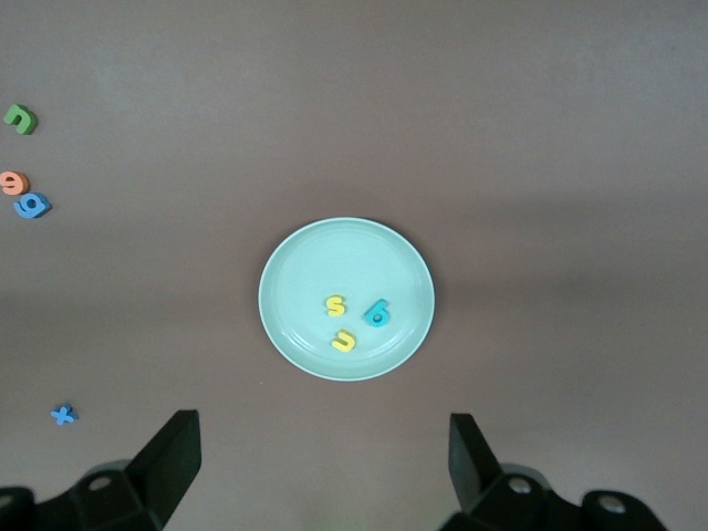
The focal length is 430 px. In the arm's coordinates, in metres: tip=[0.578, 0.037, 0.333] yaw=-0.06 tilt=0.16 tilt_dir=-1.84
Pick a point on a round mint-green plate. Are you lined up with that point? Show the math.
Round mint-green plate: at (352, 259)
Where the gripper would land: (353, 240)
Gap right in the picture ≈ -0.002 m
Gap up in the picture ≈ -0.022 m
Picture right, in the arm's axes = (cos(yaw), sin(yaw)) = (cos(-0.06), sin(-0.06)) = (0.998, -0.060)
Picture up, in the arm's axes = (-sin(yaw), cos(yaw)) = (0.060, 0.998)
Move = gap right · picture right + gap up · picture up = -0.002 · (0.998, -0.060) + (-0.022) · (0.060, 0.998) = (-0.003, -0.022) m
New position = tip + move = (0.578, 0.037) + (-0.003, -0.022) = (0.575, 0.015) m
Distance to move = √((-0.003)² + (-0.022)²) = 0.022 m
Lined up (within 0.02 m)? 0.022 ≥ 0.02, so no
